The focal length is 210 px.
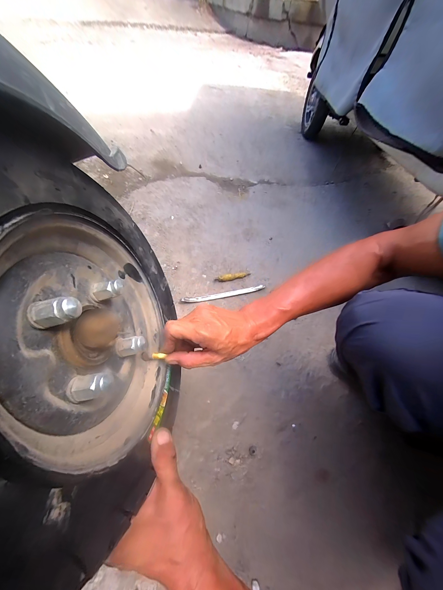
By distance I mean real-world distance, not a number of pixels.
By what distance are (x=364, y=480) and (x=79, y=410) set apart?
0.600m

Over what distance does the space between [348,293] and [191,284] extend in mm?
490

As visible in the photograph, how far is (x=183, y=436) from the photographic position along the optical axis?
46.8 cm

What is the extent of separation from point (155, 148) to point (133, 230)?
1270 millimetres

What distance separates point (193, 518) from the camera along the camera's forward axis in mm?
209

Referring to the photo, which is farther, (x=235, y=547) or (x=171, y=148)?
(x=171, y=148)

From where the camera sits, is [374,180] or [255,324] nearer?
[255,324]

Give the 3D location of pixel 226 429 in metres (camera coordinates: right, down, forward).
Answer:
(0.011, 0.318, 0.489)

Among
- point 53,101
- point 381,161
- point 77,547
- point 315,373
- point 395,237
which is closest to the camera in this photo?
point 77,547

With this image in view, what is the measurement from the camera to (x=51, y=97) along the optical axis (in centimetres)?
15.4

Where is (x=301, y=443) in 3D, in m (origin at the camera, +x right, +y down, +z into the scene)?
(0.186, 0.347, 0.486)

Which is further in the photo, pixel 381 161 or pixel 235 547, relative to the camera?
pixel 381 161

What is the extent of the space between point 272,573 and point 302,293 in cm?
50.2

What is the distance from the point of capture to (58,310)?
0.152m

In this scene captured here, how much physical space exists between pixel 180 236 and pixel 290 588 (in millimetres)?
932

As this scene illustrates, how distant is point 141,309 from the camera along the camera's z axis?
29.9 cm

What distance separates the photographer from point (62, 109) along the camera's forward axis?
16.1cm

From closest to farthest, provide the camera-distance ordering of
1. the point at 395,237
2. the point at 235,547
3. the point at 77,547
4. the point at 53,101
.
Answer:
1. the point at 77,547
2. the point at 53,101
3. the point at 395,237
4. the point at 235,547

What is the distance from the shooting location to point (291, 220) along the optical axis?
93.0 centimetres

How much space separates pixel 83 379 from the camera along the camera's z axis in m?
0.173

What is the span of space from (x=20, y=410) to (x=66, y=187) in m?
0.172

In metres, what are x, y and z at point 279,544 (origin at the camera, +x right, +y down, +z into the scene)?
(0.109, 0.473, 0.393)

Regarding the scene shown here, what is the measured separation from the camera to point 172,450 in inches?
8.80
